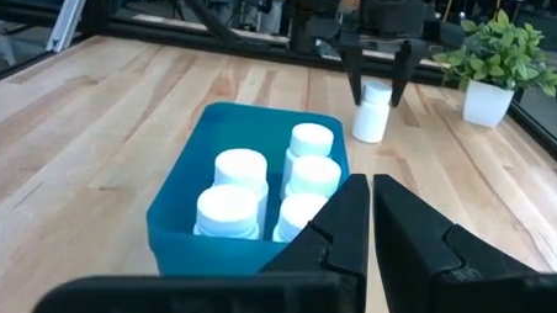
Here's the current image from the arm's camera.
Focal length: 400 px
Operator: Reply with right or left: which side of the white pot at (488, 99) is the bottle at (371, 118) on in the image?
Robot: left
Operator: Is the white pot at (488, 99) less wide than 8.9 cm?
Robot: yep
